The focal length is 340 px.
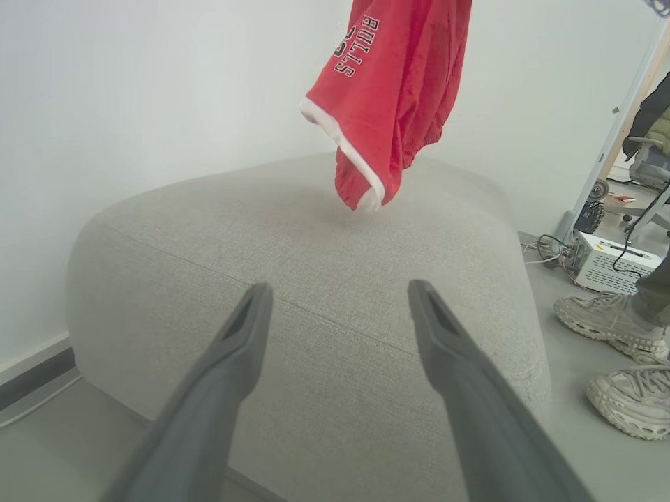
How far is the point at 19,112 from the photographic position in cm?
42.1

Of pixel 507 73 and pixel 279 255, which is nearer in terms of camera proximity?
pixel 279 255

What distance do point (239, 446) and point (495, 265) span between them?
348mm

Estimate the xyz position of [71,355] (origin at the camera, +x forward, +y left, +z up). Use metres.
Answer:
(0.601, 0.467, -0.186)

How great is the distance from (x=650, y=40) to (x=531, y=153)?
0.459 metres

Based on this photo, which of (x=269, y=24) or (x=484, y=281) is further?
(x=269, y=24)

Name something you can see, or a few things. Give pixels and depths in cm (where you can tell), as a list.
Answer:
- sofa [318, 278]: 34.9 cm
- white box [608, 262]: 100.4 cm
- jacket [668, 111]

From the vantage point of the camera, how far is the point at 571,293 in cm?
108.4

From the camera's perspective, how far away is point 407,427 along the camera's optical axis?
0.279 metres

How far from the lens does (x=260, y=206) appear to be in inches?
18.24

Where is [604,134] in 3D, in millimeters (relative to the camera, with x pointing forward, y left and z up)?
(1139, -935, 407)

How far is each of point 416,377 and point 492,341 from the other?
0.071 metres

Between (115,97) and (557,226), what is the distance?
143.3 cm

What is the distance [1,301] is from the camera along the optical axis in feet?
1.585

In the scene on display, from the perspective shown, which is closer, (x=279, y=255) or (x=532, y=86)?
(x=279, y=255)

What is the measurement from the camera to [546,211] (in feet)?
4.209

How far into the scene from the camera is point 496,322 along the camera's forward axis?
301mm

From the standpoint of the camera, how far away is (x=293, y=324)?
31.6 centimetres
